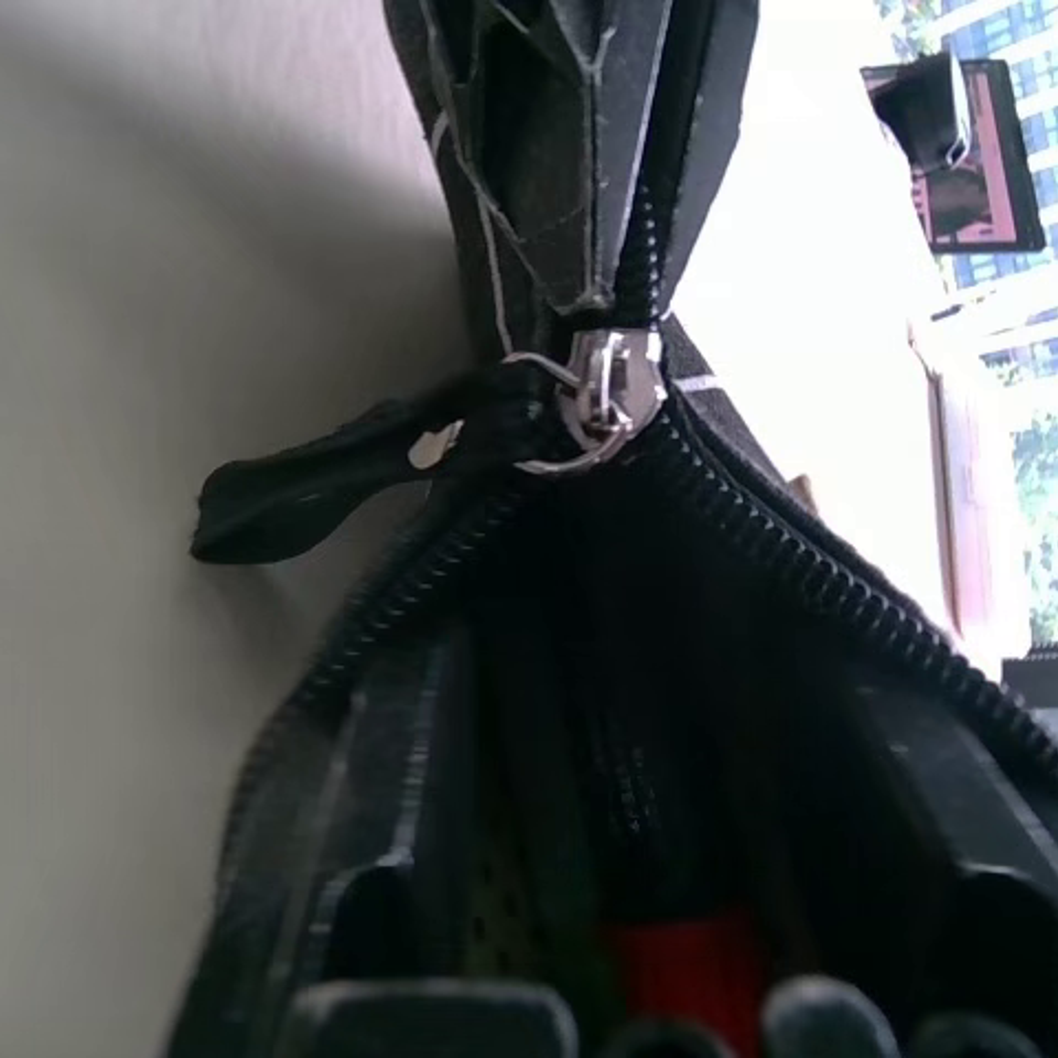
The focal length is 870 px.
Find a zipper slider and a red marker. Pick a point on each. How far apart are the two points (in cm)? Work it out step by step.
Zipper slider: pixel (600, 408), depth ≈ 7.2 cm
Red marker: pixel (688, 970), depth ≈ 7.7 cm
Difference across the image ≈ 5.0 cm
Depth difference = 7.7 − 7.2 = 0.5 cm
Total distance = √(difference across the image² + depth difference²) = √(5.0² + 0.5²) = 5.0 cm
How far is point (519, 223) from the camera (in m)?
0.07
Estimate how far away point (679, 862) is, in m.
0.08
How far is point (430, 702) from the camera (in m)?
0.07
